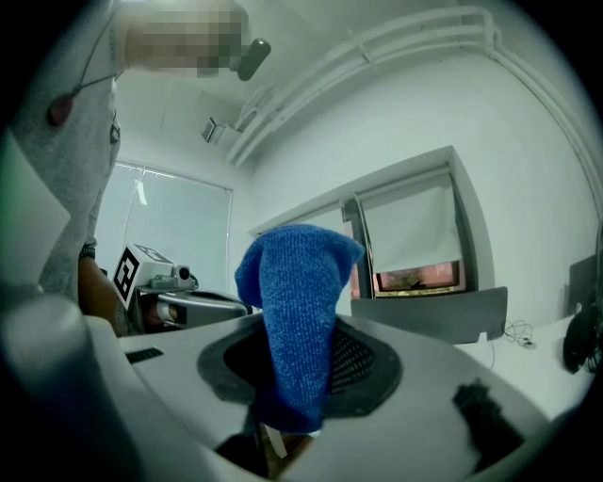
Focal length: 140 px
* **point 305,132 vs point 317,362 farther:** Point 305,132.
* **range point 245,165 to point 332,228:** 1.7 m.
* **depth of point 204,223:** 1.4 m.
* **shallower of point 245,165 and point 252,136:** Point 252,136.
